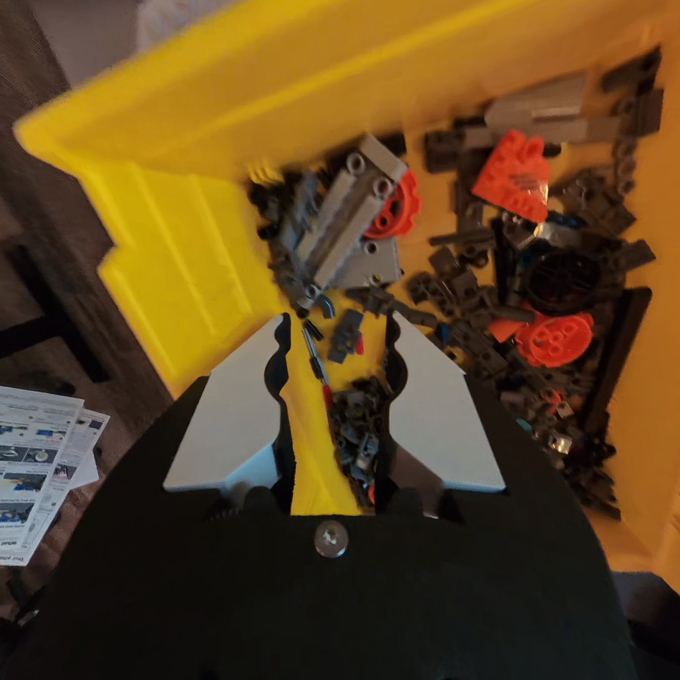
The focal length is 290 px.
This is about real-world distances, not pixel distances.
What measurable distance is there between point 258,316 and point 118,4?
0.160 metres

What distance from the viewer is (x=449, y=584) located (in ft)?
0.147

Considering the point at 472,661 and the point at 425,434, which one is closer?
the point at 472,661

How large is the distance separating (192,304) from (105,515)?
0.072m

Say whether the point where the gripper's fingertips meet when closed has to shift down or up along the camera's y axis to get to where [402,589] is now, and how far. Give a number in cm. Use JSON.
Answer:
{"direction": "down", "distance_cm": 5.3}

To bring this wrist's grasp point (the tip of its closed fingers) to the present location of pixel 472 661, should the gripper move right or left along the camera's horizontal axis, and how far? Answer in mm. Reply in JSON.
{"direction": "right", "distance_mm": 18}

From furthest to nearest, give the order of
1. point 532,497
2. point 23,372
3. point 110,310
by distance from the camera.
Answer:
point 23,372 → point 110,310 → point 532,497

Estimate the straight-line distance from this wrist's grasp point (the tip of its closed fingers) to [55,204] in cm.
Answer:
126.0

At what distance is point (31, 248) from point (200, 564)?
4.778 feet

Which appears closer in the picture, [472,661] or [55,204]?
[472,661]

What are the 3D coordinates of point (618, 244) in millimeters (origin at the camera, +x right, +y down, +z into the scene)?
(138, -47, 141)

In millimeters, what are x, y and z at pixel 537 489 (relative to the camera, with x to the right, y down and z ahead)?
(42, 32, 61)

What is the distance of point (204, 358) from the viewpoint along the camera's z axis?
111 mm

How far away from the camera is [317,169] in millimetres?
150

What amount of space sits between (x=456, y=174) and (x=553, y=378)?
0.432 ft

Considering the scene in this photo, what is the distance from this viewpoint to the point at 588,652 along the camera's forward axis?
0.127ft

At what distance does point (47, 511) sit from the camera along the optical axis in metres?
0.774

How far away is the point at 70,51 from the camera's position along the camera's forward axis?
0.146 m

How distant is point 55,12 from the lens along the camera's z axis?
0.459ft

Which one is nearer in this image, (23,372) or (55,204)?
(55,204)

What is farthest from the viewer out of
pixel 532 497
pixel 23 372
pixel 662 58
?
pixel 23 372

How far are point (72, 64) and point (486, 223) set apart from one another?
23.1 centimetres

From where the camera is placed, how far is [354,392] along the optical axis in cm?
19.6

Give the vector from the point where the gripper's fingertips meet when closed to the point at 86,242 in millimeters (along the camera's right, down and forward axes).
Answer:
(-848, -313, 803)

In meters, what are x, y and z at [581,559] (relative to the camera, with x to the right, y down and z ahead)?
(0.043, 0.039, 0.051)

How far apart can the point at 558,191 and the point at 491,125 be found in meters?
0.046

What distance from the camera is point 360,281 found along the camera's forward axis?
6.22 inches
